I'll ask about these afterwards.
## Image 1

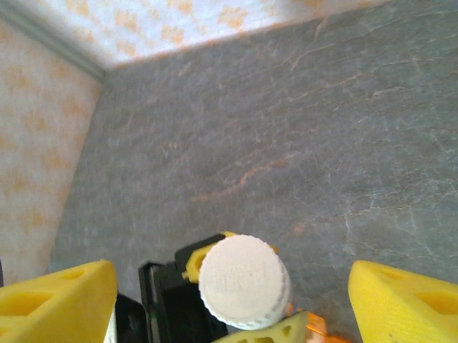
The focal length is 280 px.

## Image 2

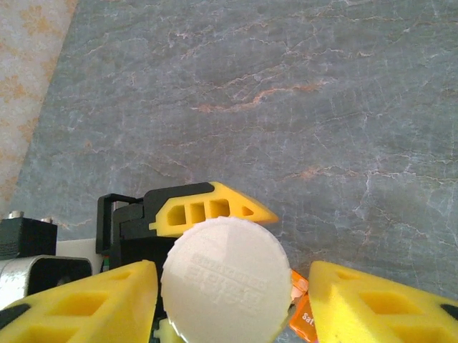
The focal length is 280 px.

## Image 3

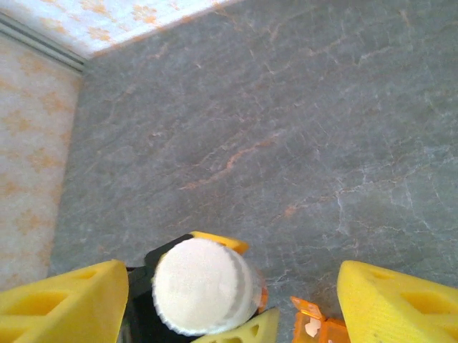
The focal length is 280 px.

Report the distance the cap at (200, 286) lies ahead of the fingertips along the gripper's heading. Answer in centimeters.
2.0 cm.
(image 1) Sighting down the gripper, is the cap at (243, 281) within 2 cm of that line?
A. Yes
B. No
B.
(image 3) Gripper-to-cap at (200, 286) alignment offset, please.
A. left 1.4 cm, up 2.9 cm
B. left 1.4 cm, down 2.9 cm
B.
